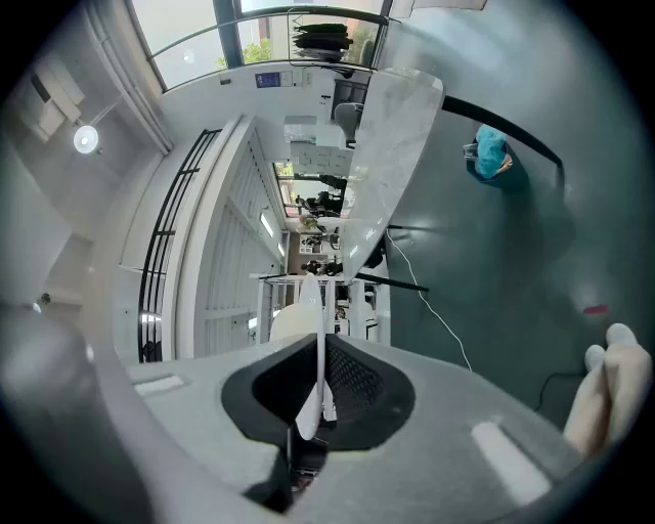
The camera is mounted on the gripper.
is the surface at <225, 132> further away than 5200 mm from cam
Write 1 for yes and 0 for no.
0
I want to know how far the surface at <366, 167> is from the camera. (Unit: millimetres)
673 mm
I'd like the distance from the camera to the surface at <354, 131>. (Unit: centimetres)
148.9 cm
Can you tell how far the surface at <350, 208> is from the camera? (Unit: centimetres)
99.2 cm
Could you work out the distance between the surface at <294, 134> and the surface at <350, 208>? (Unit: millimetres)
3046 mm
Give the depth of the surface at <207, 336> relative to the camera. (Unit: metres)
2.010 m
